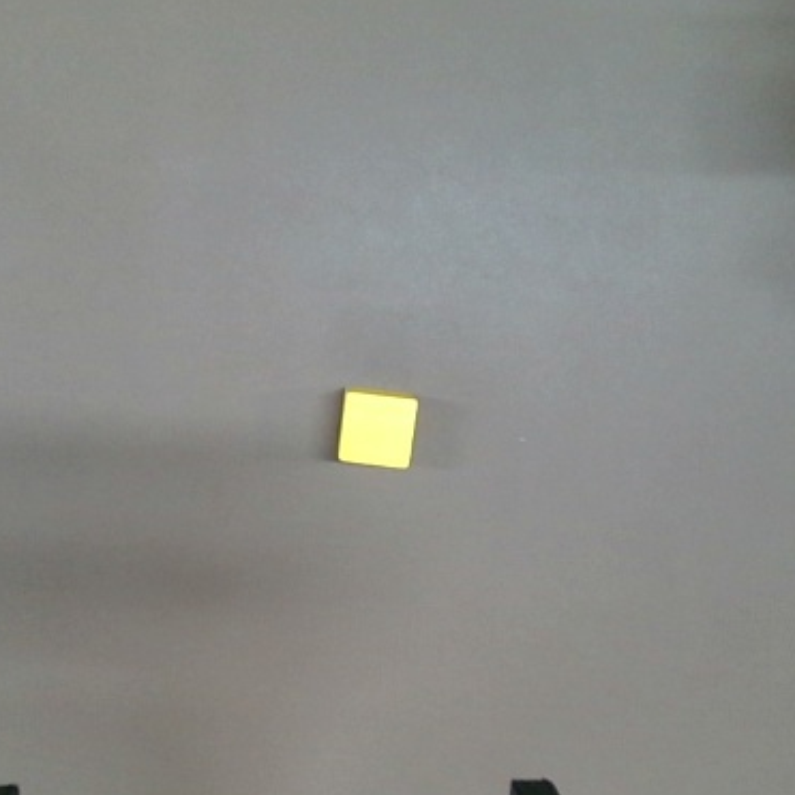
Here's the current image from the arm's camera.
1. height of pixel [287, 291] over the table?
around 0.0 cm
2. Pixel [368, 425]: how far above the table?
around 3.5 cm
